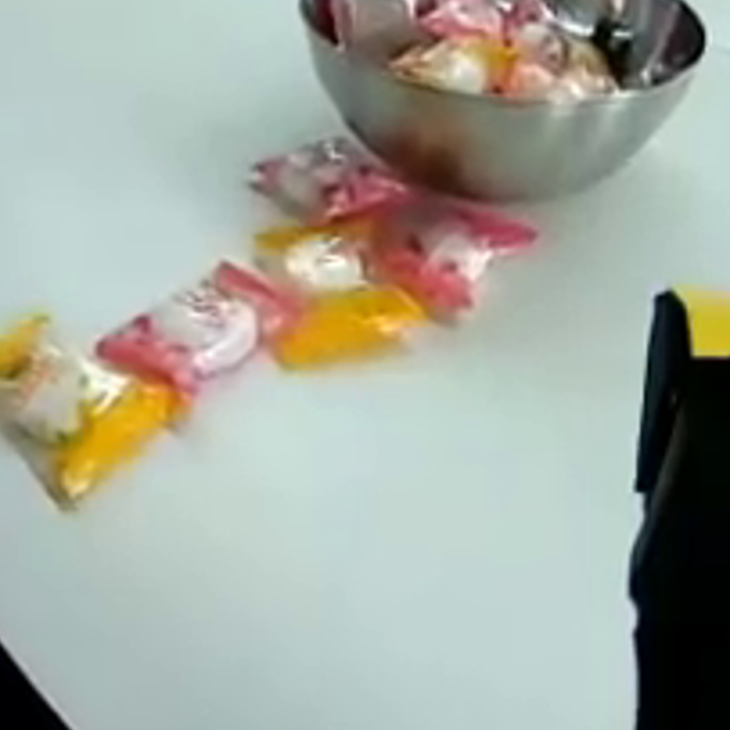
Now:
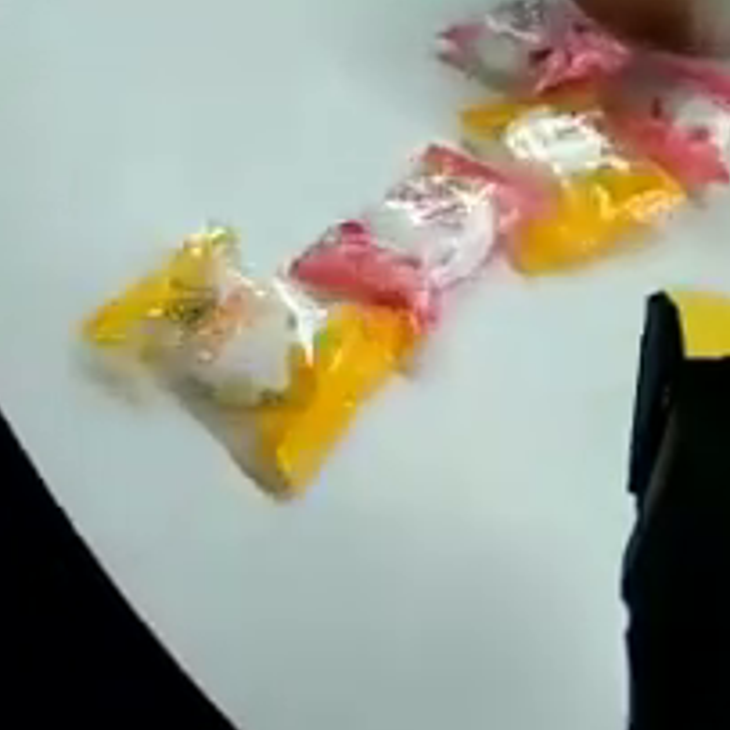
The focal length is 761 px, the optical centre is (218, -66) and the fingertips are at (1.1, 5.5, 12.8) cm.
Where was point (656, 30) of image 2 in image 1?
[435, 178]
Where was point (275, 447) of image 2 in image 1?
[63, 472]
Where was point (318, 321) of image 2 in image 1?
[106, 385]
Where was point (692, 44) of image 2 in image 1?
[469, 191]
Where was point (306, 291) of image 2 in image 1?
[102, 364]
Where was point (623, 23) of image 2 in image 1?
[409, 169]
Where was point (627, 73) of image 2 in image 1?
[403, 211]
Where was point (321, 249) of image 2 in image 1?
[118, 334]
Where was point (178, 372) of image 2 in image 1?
[2, 413]
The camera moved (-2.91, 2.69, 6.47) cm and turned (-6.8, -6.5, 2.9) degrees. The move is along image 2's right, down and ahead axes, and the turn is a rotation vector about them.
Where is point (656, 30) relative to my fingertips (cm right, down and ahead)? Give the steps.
Match in image 1: (435, 178)
Lens distortion: too large to triangulate
Estimated depth: about 23.8 cm
Right of the camera: about 15.6 cm
Down from the camera: about 3.4 cm
Offset = (right, down, depth) - fingertips = (15.6, 3.4, 23.8) - (1.1, 5.5, 12.8) = (14.5, -2.1, 11.0) cm
Between the fingers? no
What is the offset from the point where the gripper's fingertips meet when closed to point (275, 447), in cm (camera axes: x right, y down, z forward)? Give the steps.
Match in image 1: (63, 472)
Lens distortion: too large to triangulate
Estimated depth: about 14.1 cm
Right of the camera: about 1.3 cm
Down from the camera: about 11.4 cm
Offset = (right, down, depth) - fingertips = (1.3, 11.4, 14.1) - (1.1, 5.5, 12.8) = (0.2, 5.9, 1.3) cm
Between the fingers? no
